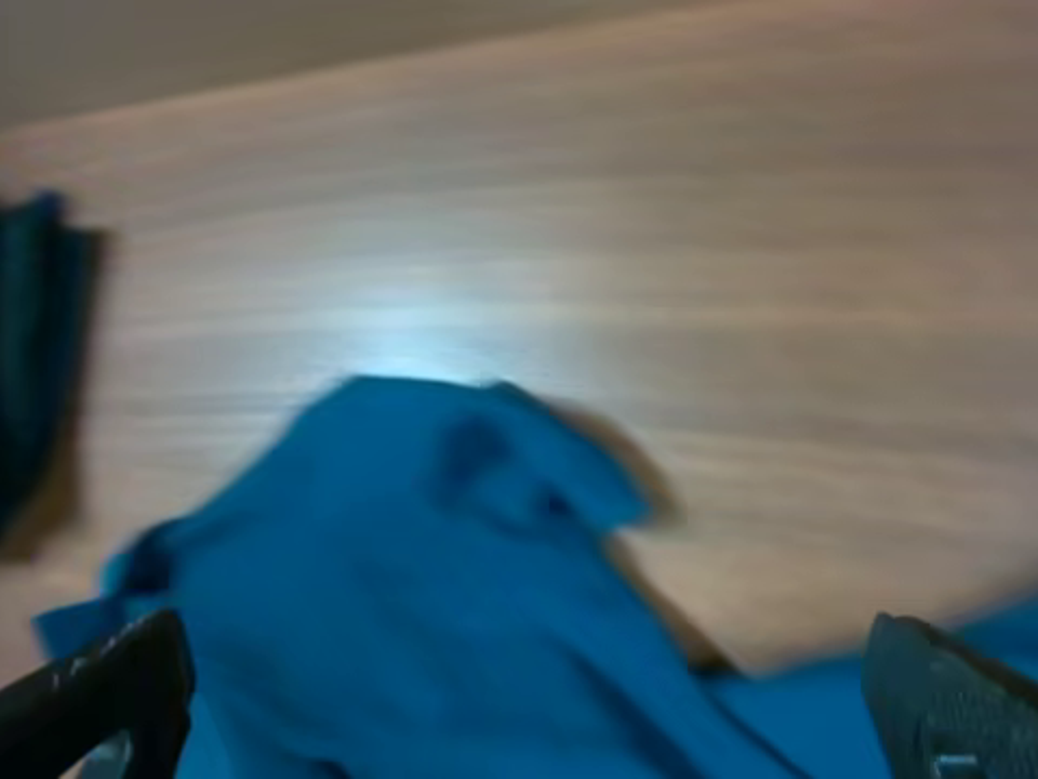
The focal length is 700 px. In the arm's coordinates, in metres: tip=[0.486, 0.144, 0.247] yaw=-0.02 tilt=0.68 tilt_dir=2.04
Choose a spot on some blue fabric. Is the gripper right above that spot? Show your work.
Blue fabric: pixel (427, 639)
Going straight down, the gripper lands at: (737, 542)
Gap right in the picture ≈ -0.155 m
Gap up in the picture ≈ -0.052 m
Picture right, in the arm's axes = (cos(yaw), sin(yaw)) = (cos(-0.02), sin(-0.02)) = (1.000, -0.020)
Picture up, in the arm's axes = (-sin(yaw), cos(yaw)) = (0.020, 1.000)
Move = gap right × picture right + gap up × picture up = -0.155 × (1.000, -0.020) + (-0.052) × (0.020, 1.000) = (-0.156, -0.049) m
Goal = tip + move = (0.486, 0.144) + (-0.156, -0.049) = (0.330, 0.095) m
Distance to move = √((-0.156)² + (-0.049)²) = 0.164 m
Lined up (within 0.02 m)? 0.164 ≥ 0.02, so no
